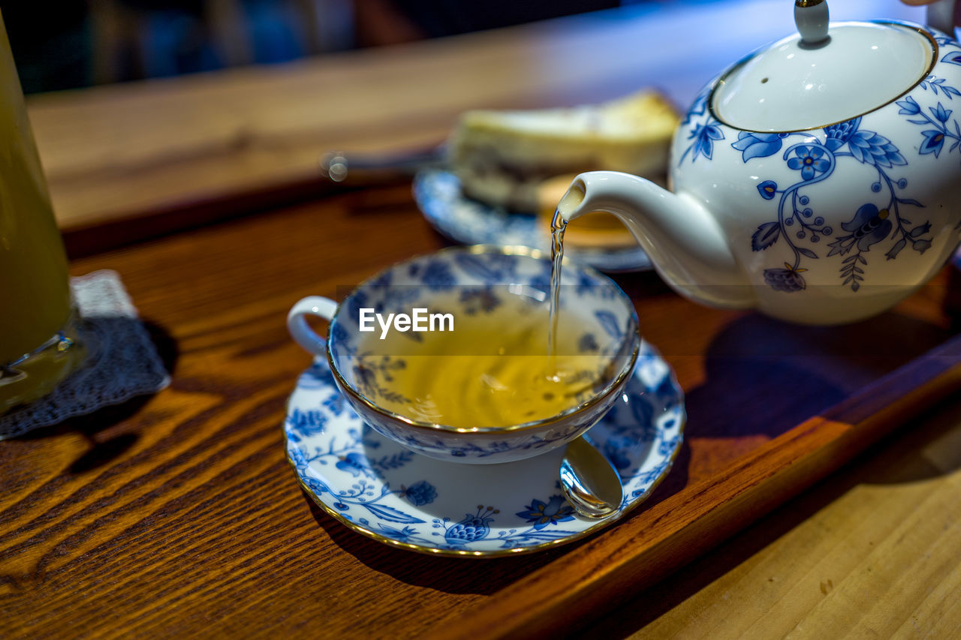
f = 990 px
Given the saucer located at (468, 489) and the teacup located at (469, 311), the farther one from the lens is the teacup.
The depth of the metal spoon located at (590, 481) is 32.5 cm.
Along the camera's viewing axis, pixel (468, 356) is 38.5 cm out.
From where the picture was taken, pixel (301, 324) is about 36.1 cm away.
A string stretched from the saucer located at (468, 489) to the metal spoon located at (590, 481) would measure 4.0 cm.
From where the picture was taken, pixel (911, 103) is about 31.5 cm away.
